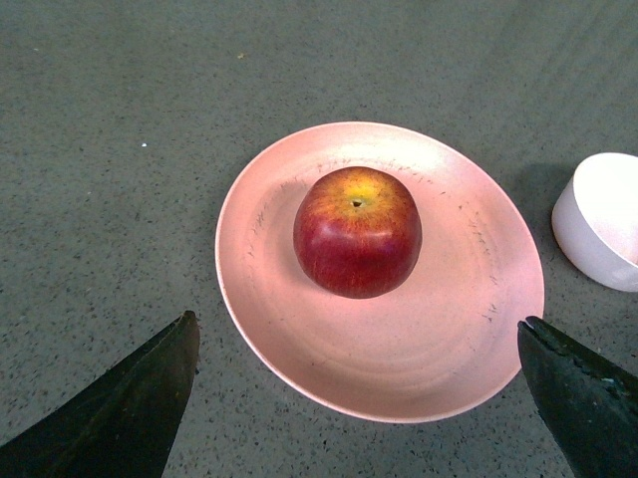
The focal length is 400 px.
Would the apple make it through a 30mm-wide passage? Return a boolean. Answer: False
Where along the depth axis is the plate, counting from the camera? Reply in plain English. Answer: 259mm from the camera.
